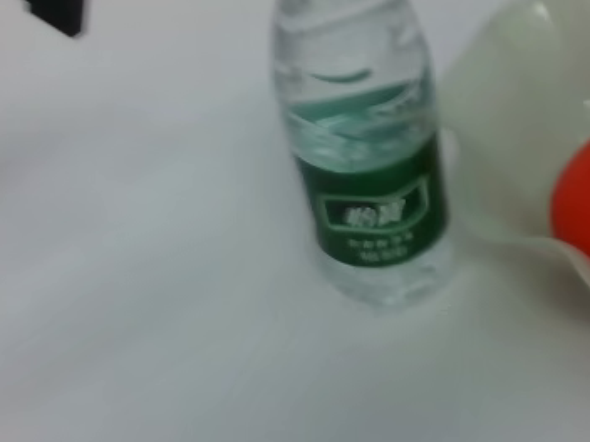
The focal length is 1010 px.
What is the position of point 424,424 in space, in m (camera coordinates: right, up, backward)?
(0.051, -0.080, -0.391)

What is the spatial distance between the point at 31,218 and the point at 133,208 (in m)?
0.05

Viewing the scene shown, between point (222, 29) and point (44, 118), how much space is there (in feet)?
0.38

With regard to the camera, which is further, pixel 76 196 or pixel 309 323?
pixel 76 196

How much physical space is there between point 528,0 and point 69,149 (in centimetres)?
25.2

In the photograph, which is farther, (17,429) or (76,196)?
(76,196)

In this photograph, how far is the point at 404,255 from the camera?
41.2cm

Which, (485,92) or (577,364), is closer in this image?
(577,364)

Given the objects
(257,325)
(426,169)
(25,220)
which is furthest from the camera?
(25,220)

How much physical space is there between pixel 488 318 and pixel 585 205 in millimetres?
65

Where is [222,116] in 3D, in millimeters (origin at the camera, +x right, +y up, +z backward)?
(-39, 56, -554)

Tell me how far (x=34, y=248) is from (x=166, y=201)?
6.9cm

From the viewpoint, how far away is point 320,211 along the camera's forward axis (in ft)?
1.33

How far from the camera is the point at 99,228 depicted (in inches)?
20.09

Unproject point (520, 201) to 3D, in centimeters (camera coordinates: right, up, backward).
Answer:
(9.9, 0.9, -44.2)

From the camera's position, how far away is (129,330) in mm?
458

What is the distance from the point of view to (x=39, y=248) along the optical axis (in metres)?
0.51

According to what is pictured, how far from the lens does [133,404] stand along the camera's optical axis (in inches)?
16.83

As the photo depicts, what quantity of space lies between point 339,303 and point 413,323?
0.04 m

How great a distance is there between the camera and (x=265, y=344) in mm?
436

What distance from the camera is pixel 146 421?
420 mm

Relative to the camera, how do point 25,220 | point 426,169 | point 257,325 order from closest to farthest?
point 426,169
point 257,325
point 25,220

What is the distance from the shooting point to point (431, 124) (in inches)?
15.23
